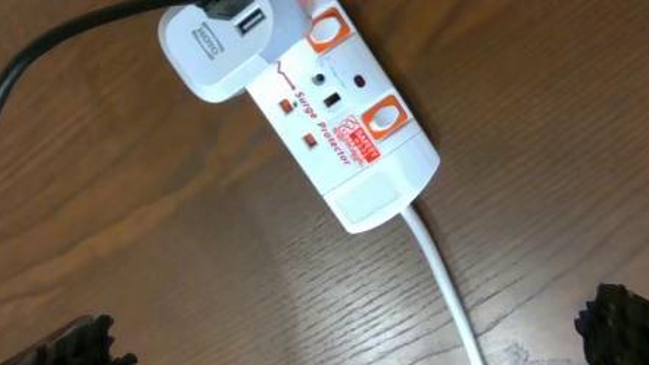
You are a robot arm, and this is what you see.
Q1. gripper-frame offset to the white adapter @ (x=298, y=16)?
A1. Left: 1.6 centimeters, up: 4.4 centimeters and forward: 15.1 centimeters

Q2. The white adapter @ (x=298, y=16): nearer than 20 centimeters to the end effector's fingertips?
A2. Yep

